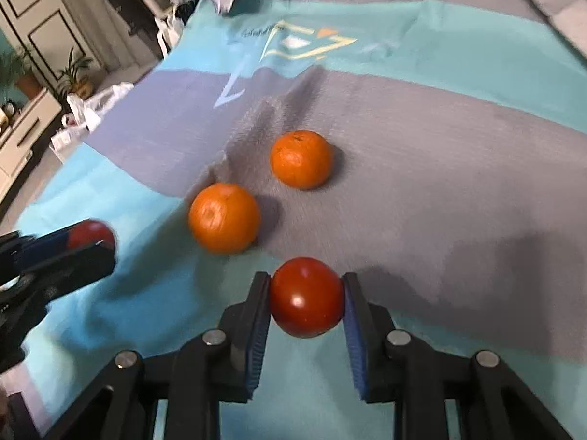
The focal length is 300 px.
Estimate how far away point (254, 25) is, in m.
0.406
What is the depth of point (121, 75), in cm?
165.3
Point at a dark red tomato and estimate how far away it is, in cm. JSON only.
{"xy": [306, 291], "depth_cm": 10.4}
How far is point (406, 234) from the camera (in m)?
0.173
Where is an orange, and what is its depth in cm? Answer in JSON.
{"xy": [225, 217], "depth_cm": 16.9}
